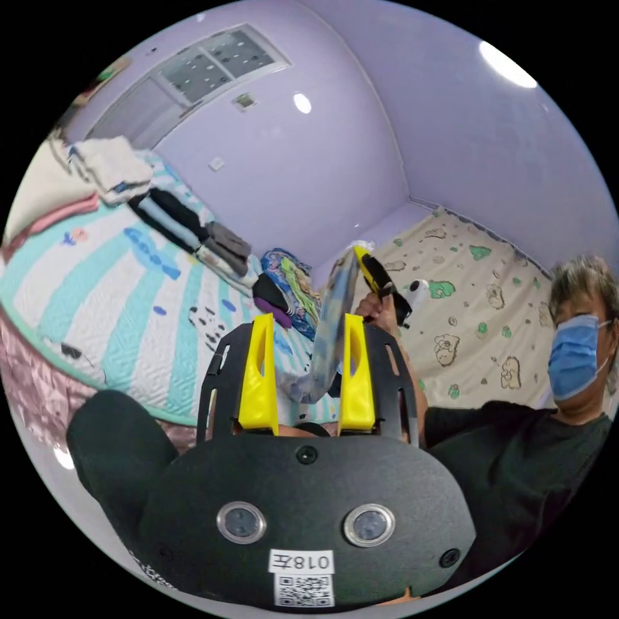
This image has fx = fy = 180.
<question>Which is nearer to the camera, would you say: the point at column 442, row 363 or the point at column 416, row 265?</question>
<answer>The point at column 442, row 363</answer>
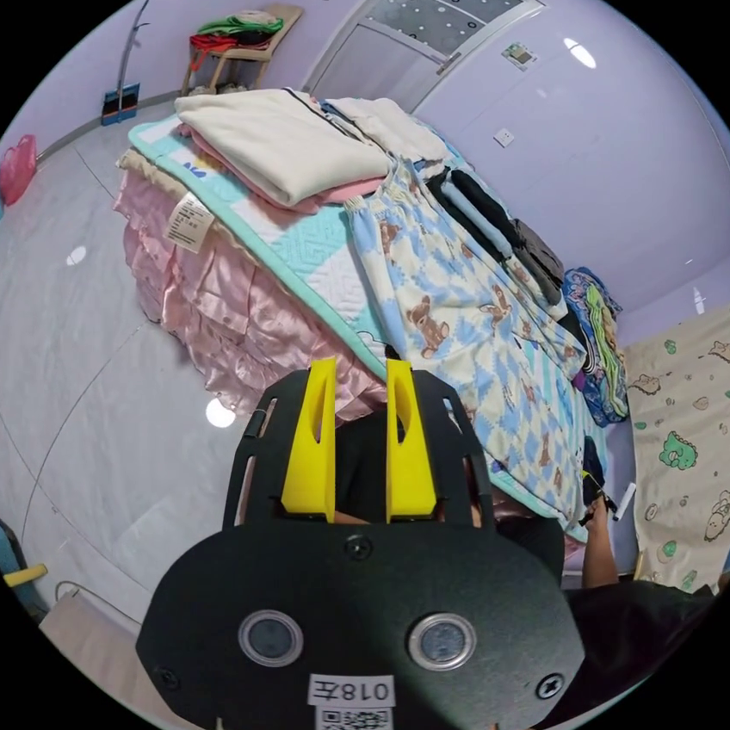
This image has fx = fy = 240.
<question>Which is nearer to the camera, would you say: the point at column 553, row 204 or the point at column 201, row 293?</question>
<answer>The point at column 201, row 293</answer>
